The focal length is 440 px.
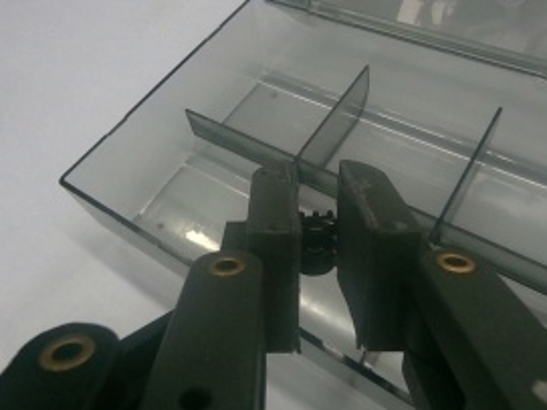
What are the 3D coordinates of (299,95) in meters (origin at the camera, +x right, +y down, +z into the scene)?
(0.013, -0.055, 0.221)

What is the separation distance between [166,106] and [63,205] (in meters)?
0.073

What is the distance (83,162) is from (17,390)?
0.395 ft

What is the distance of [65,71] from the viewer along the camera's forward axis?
266 mm

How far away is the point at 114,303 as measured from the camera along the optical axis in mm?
178

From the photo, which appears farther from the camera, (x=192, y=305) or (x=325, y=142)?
(x=325, y=142)

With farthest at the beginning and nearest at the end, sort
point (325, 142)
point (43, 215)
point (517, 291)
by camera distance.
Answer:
point (43, 215)
point (325, 142)
point (517, 291)

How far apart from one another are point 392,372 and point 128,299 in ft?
0.345

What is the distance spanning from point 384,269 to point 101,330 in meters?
0.048

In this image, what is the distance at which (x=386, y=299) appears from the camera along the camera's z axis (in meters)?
0.081

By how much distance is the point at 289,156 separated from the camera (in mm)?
173

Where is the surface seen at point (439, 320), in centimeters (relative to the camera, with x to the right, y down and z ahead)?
(2.5, 1.8, 6.7)

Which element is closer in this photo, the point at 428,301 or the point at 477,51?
the point at 428,301

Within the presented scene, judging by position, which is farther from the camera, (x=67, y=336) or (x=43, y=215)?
(x=43, y=215)

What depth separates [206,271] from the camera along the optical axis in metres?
0.074

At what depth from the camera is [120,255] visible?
0.622ft

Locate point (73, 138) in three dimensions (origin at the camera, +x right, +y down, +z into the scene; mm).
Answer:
(-106, -35, 234)

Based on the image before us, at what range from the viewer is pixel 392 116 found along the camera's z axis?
204 millimetres

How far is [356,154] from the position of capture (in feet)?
0.650

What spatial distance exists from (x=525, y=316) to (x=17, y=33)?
0.343 metres

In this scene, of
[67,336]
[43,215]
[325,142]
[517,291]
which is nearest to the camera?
[67,336]

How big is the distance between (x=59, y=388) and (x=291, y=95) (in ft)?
0.621

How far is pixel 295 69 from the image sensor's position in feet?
0.753
